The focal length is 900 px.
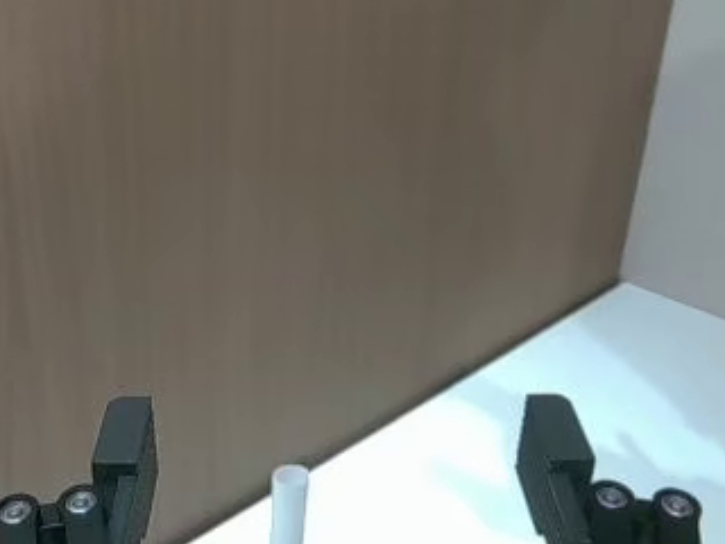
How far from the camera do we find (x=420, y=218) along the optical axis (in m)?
0.538

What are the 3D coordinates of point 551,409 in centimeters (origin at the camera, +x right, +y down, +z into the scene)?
(3.5, 2.5, 16.8)

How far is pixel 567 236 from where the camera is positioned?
70.1 cm

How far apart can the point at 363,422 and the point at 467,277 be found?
0.397ft

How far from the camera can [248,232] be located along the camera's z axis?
1.405ft

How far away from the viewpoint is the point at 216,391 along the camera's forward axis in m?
0.453

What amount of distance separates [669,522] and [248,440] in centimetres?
36.3

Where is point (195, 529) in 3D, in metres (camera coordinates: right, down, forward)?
(-0.090, 0.138, 0.479)

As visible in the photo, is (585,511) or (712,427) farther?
(712,427)

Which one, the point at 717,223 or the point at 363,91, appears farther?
the point at 717,223

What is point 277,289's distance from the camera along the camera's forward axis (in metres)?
0.462

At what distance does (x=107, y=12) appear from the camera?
0.328 m

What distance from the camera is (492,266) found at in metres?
0.628

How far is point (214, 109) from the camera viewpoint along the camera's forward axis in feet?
1.262

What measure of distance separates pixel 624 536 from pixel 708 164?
2.076 ft

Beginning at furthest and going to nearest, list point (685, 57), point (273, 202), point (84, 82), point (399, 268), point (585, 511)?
point (685, 57)
point (399, 268)
point (273, 202)
point (84, 82)
point (585, 511)

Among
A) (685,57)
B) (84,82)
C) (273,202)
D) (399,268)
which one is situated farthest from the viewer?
(685,57)

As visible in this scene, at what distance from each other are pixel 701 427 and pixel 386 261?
0.255 meters

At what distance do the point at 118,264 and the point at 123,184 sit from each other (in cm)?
3.6

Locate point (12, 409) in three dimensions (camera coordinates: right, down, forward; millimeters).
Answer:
(-144, 56, 359)

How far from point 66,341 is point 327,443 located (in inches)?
8.72

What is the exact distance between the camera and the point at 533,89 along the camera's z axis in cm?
58.4

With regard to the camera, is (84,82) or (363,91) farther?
(363,91)
